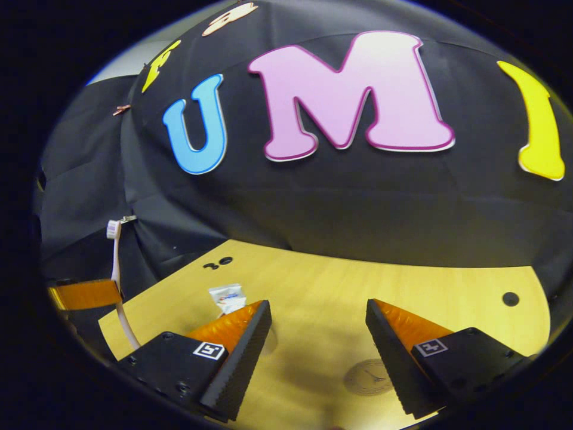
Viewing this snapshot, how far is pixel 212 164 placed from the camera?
19.34 inches

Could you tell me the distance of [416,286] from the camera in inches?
13.03

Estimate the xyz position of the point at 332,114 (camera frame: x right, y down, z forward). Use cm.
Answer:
(7.1, -19.6, 28.4)

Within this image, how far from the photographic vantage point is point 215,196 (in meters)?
0.593

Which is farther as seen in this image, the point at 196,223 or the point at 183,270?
the point at 196,223

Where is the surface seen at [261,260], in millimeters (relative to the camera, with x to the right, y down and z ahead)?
(-82, 161, 596)

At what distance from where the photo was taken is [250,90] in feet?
1.074

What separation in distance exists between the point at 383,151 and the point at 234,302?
361mm

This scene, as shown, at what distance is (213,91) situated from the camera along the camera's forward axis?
36.2 centimetres

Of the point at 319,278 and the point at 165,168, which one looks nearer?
the point at 319,278

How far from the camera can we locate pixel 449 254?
31.7 cm

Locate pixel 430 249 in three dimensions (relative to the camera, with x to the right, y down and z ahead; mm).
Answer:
(324, 90, 341)

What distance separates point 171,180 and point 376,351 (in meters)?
0.862

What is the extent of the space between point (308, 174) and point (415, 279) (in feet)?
1.210

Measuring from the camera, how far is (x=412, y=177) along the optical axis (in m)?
0.278

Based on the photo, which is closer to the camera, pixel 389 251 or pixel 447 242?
pixel 447 242

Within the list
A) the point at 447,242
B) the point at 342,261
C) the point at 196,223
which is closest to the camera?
the point at 447,242

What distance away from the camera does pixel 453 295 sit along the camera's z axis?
0.254 m

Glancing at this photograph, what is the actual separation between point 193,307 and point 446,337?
51.5cm

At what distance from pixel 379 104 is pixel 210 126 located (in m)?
0.394

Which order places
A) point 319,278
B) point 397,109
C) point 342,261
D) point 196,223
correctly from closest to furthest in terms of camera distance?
point 397,109 → point 319,278 → point 342,261 → point 196,223

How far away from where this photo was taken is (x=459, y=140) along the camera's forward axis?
19.3 centimetres

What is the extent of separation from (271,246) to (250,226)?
11.1 cm
